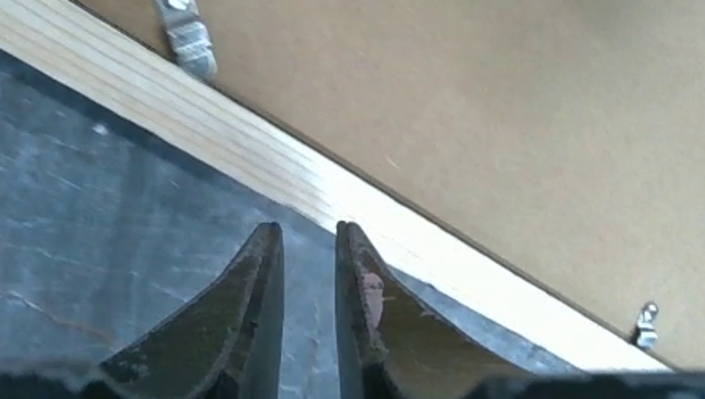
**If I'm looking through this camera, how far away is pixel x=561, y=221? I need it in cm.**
20.8cm

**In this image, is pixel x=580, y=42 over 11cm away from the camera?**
Yes

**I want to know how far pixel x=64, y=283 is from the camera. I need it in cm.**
16.1cm

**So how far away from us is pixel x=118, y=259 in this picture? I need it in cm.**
16.5cm

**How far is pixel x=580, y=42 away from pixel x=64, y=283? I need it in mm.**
149mm

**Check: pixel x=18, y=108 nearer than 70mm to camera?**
No

